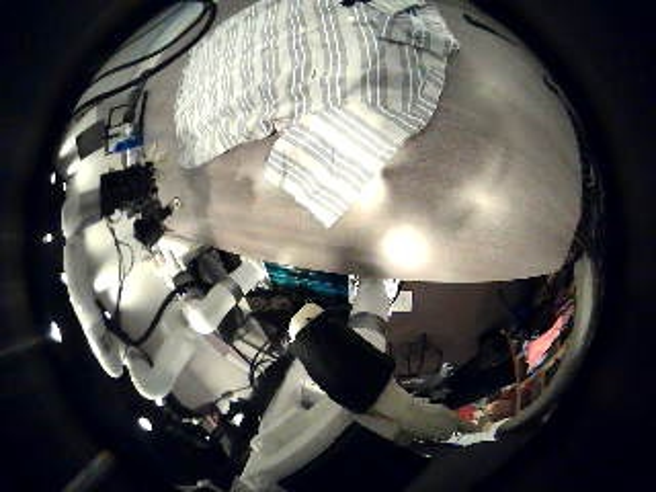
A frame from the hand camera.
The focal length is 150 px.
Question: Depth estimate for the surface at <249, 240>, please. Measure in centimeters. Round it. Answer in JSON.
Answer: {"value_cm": 41}

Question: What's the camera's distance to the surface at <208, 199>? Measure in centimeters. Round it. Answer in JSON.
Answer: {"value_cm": 40}

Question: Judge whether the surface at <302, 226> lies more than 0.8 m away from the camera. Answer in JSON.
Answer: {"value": false}

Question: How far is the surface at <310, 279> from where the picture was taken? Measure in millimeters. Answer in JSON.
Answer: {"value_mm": 528}

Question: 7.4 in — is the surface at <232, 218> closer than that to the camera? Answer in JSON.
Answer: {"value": false}

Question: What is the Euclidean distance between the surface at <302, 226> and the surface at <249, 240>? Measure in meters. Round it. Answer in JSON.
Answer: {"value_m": 0.19}

